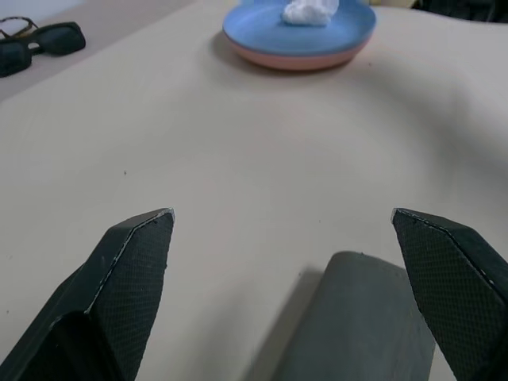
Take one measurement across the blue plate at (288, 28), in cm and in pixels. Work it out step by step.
Actual size ≈ 18.4 cm
Edges: (223, 28), (373, 28)
Apparent size = 373 - 223 = 150 px
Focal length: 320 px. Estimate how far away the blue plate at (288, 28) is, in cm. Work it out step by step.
Distance from the camera = focal length · actual size / apparent size = 320 · 18.4 / 150 = 39.3 cm
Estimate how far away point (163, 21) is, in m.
0.49
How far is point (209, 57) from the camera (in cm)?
39.7
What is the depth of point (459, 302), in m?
0.07
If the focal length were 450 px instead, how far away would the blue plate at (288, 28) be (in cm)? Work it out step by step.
Distance from the camera = focal length · actual size / apparent size = 450 · 18.4 / 150 = 55.2 cm
